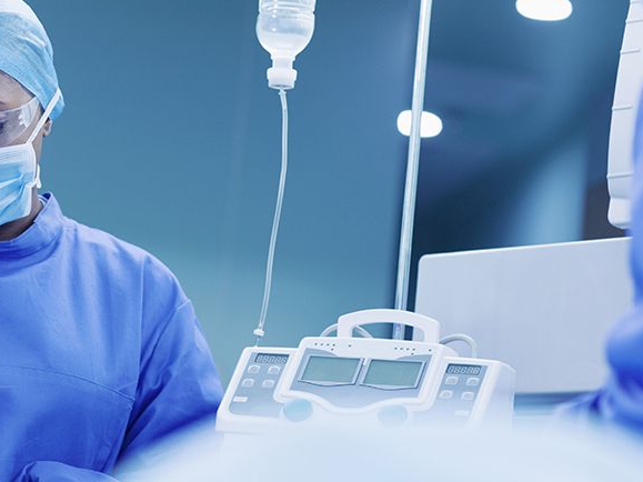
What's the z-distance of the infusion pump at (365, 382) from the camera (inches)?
That's 89.3 in.
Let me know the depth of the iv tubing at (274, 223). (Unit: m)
Roughly 2.611 m from the viewpoint.
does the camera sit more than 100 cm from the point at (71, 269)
yes
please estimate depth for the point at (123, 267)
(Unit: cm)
About 262.3 cm from the camera.
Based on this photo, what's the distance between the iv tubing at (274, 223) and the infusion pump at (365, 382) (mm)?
About 384 mm, straight-line.
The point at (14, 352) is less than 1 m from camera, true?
no
